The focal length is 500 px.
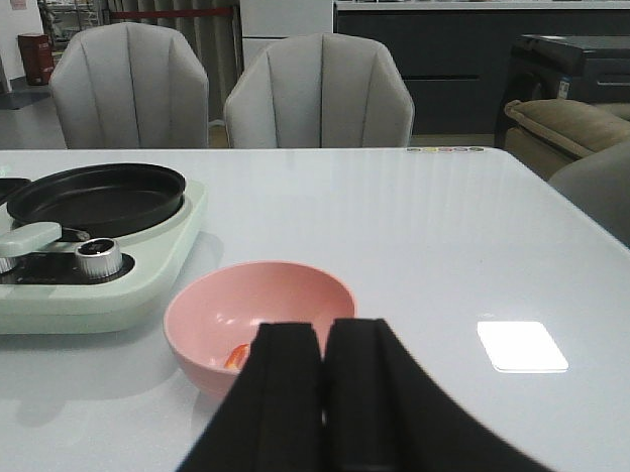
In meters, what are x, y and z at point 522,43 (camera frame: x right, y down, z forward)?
(0.863, -0.800, 2.072)

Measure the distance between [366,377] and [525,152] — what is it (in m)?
1.597

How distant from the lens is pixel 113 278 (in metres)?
0.382

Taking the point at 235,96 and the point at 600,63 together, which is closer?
the point at 235,96

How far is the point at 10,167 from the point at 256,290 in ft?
2.046

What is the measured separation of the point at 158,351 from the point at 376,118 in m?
0.985

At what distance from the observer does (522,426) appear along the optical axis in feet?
1.099

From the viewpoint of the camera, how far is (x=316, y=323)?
39.0cm

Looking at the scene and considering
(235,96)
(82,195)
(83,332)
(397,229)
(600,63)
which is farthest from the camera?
(600,63)

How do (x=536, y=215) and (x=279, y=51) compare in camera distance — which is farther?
(x=279, y=51)

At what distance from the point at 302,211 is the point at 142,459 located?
0.392m

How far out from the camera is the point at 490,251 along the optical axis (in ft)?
1.819

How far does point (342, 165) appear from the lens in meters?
0.814

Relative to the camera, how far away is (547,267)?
0.523 meters

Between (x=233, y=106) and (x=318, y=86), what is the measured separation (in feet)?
0.794

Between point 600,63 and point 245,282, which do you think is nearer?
point 245,282

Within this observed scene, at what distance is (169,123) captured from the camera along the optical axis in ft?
5.644

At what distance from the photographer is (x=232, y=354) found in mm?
374

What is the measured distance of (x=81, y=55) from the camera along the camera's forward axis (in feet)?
5.226

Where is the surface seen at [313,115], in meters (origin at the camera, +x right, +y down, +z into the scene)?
(-0.004, -0.326, 1.335)

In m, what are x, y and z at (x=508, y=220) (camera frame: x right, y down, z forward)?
(0.243, -0.020, 0.628)

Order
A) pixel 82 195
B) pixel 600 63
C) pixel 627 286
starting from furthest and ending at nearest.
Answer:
pixel 600 63
pixel 82 195
pixel 627 286

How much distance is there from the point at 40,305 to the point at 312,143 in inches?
41.39
